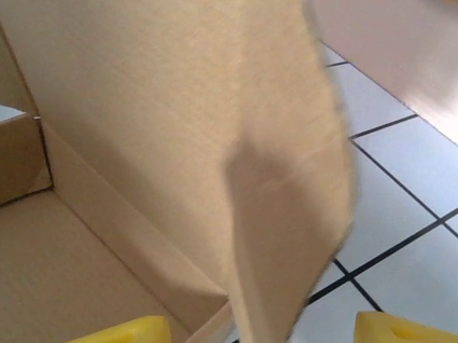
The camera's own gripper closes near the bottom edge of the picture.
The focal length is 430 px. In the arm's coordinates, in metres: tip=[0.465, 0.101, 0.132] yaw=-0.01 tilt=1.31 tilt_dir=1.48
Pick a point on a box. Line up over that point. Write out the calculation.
Box: at (99, 217)
Going straight down, the gripper lands: below the image
Error right in the image ~ -0.062 m
Error up in the image ~ 0.112 m
Image right, in the arm's axes = (cos(yaw), sin(yaw)) = (cos(-0.01), sin(-0.01)) = (1.000, -0.010)
Image up, in the arm's axes = (-sin(yaw), cos(yaw)) = (0.010, 1.000)
Move = error right * image right + error up * image up = -0.062 * (1.000, -0.010) + 0.112 * (0.010, 1.000) = (-0.061, 0.113) m
Goal = tip + move = (0.465, 0.101) + (-0.061, 0.113) = (0.404, 0.214) m
Length of the move = sqrt((-0.061)**2 + 0.113**2) = 0.128 m
Lined up before the move (within 0.02 m)? 0.128 >= 0.02, so no
